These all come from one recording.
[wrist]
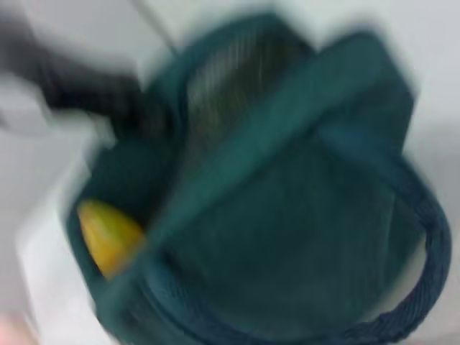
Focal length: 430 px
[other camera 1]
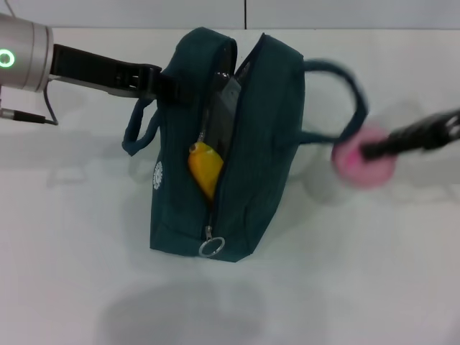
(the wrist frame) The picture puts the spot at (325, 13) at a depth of 606 millimeters.
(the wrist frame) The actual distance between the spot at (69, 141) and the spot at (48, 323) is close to 937 millimeters.
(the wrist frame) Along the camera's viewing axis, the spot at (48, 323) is 606 millimeters out.
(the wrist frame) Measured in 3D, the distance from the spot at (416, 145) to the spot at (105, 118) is 293 millimeters.
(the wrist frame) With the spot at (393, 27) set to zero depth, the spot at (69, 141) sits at 926 millimeters.
